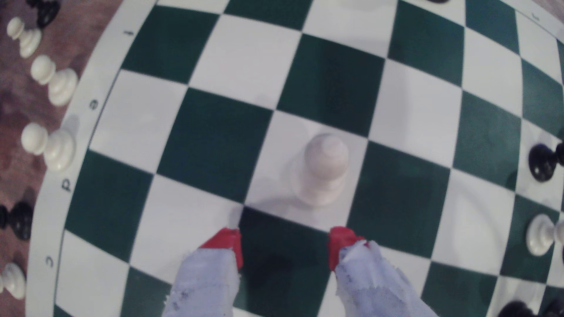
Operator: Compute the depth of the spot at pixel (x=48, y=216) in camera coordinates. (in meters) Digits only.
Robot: 0.122
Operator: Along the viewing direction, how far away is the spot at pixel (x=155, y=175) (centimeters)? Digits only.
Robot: 12.8
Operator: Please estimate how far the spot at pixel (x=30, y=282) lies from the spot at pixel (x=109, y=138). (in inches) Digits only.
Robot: 3.4
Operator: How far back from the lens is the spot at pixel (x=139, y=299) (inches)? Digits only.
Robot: 4.7
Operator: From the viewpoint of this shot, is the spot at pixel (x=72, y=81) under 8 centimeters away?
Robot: no
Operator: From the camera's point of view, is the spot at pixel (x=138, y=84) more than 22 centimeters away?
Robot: no
